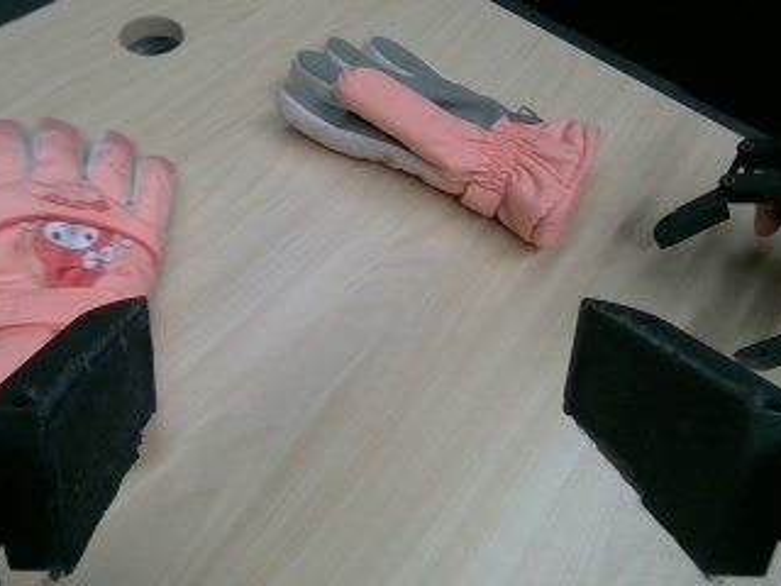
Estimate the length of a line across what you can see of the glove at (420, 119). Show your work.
True span ≈ 20.4 cm
Opposite edges: (293, 60), (579, 192)
Span in the image = √((579 - 293)² + (192 - 60)²) = 315 px
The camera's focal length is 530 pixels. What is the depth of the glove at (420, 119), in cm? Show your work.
Distance = focal length · true span / span in the image = 530 · 20.4 / 315 = 34.3 cm
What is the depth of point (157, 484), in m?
0.253
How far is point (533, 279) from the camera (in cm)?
33.1
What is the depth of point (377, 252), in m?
0.330
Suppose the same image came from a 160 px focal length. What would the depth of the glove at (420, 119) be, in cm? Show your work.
Distance = focal length · true span / span in the image = 160 · 20.4 / 315 = 10.4 cm
